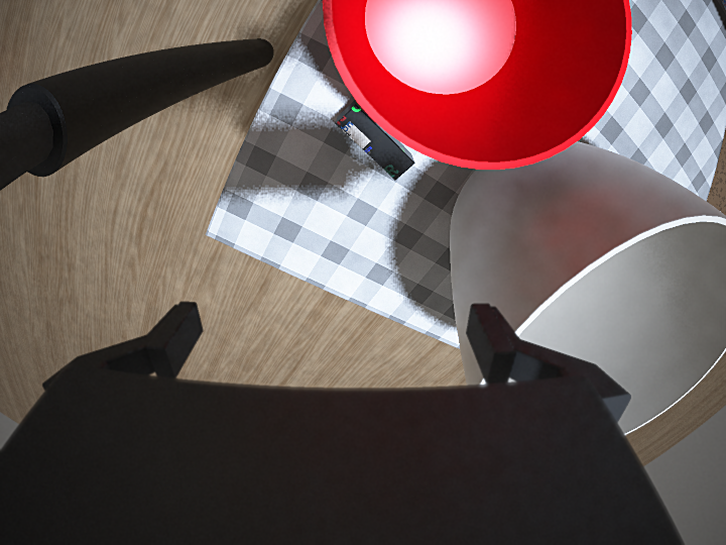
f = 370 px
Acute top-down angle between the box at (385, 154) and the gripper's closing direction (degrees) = 45
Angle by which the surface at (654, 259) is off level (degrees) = 82
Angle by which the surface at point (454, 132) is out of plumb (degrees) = 5
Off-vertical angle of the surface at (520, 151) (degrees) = 1
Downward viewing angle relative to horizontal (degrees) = 54
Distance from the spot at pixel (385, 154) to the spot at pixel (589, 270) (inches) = 6.4
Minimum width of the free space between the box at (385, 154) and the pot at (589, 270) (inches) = 1.8
